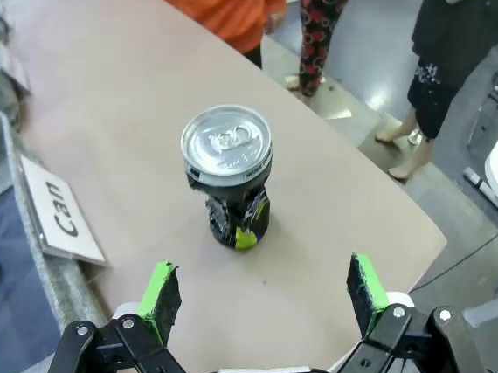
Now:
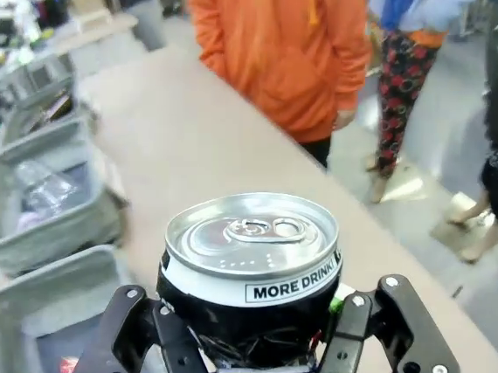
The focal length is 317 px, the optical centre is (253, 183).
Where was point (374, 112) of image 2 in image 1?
[297, 36]
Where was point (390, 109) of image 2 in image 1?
[312, 22]
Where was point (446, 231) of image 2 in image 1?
[374, 149]
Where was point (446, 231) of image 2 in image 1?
[375, 149]
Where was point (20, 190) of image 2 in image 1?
out of view
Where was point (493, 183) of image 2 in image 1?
[421, 100]
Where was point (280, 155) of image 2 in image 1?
[183, 33]
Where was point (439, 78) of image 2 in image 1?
[369, 8]
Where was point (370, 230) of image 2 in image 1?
[276, 91]
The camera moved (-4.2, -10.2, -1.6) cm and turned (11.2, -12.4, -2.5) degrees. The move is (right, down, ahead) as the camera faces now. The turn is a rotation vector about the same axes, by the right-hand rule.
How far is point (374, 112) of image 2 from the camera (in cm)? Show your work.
Match in image 1: (297, 36)
Lens distortion: too large to triangulate
Depth: about 213.7 cm
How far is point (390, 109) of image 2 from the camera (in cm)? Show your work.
Match in image 1: (312, 22)
Lens distortion: too large to triangulate
Depth: about 127.7 cm
